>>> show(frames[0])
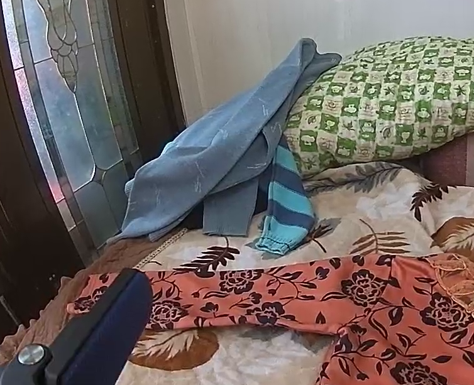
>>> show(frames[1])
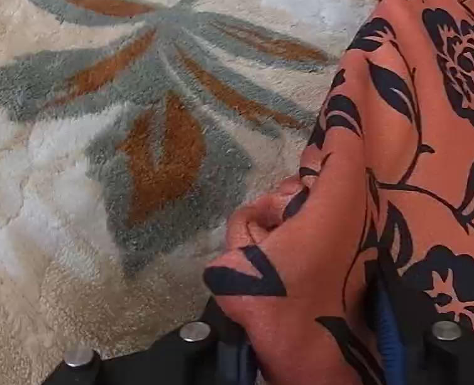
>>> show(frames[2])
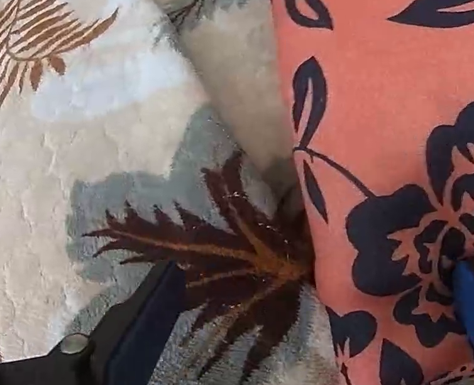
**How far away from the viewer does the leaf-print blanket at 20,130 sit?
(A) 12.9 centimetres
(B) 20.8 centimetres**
B

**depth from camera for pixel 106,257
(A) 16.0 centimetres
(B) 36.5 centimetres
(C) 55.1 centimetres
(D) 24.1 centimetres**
A

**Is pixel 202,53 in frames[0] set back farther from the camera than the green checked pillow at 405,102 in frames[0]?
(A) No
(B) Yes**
B

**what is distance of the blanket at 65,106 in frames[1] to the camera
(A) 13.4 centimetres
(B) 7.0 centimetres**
A

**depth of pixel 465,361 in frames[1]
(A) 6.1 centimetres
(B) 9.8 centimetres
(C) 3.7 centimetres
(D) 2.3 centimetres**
A

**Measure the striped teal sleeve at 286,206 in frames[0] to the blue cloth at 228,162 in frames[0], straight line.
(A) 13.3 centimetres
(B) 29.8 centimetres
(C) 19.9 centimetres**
A

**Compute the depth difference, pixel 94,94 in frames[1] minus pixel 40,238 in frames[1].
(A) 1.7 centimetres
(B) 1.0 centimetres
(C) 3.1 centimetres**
C

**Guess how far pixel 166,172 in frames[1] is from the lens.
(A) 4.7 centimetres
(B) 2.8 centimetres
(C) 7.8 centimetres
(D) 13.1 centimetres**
D

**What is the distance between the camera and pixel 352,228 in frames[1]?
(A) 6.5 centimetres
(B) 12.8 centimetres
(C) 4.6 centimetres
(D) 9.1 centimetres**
D

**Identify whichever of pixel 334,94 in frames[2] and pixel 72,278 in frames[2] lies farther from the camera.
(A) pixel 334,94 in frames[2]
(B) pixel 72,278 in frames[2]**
B

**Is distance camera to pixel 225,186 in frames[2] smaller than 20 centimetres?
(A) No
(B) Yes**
B

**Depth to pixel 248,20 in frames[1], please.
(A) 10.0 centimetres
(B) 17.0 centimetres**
B

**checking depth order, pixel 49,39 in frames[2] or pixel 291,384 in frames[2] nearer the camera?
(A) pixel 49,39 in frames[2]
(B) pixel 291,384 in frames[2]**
B

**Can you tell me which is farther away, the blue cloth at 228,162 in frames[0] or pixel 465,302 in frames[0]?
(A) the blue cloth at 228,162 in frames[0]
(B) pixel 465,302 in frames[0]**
A

